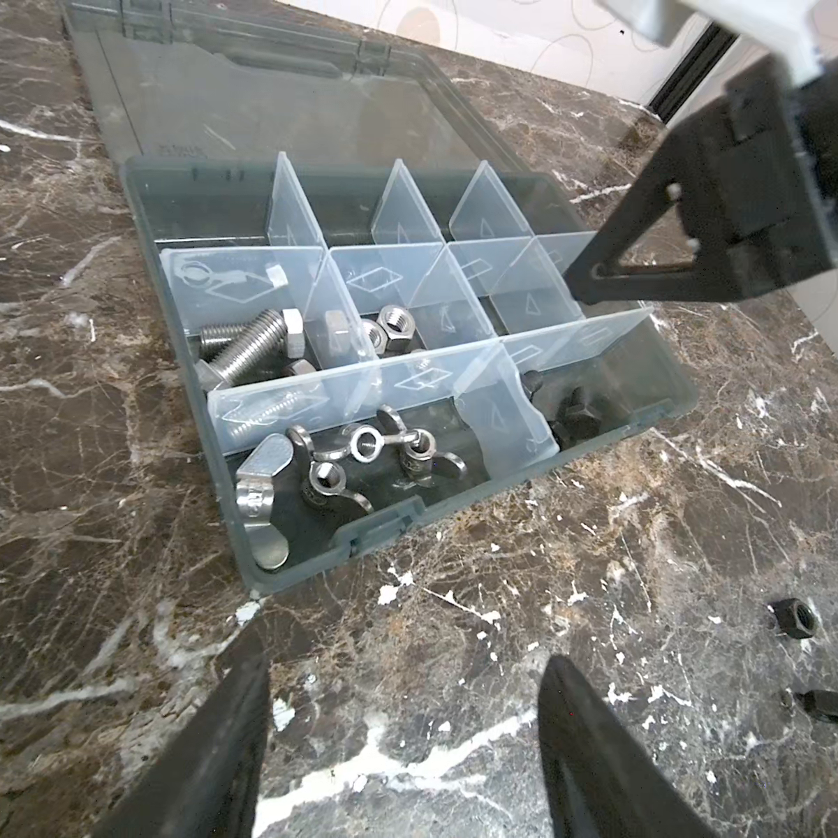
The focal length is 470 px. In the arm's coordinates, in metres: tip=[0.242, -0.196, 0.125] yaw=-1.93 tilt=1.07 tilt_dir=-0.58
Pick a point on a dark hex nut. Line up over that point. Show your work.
Dark hex nut: pixel (795, 618)
Spot straight below the gripper: (290, 706)
Gap right in the picture ~ 0.318 m
Gap up in the picture ~ 0.050 m
Picture right, in the arm's axes = (cos(yaw), sin(yaw)) = (cos(-1.93), sin(-1.93)) = (-0.352, -0.936)
Picture up, in the arm's axes = (-sin(yaw), cos(yaw)) = (0.936, -0.352)
Move = gap right * picture right + gap up * picture up = 0.318 * (-0.352, -0.936) + 0.050 * (0.936, -0.352) = (-0.065, -0.315) m
Target = tip + move = (0.242, -0.196) + (-0.065, -0.315) = (0.177, -0.511) m
Length of the move = sqrt((-0.065)**2 + (-0.315)**2) = 0.322 m
Lined up to begin with (within 0.02 m)? 0.322 >= 0.02, so no
